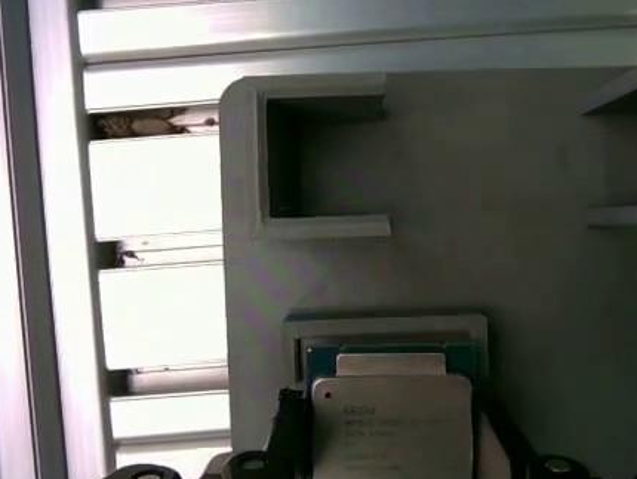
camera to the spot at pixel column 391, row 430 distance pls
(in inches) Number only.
6.0
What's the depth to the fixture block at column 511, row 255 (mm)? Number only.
170
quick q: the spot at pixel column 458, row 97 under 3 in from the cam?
no
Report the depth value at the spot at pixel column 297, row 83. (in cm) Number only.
13.7
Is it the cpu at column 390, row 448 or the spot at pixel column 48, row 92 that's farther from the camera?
spot at pixel column 48, row 92
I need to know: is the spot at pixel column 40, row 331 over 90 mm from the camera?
yes
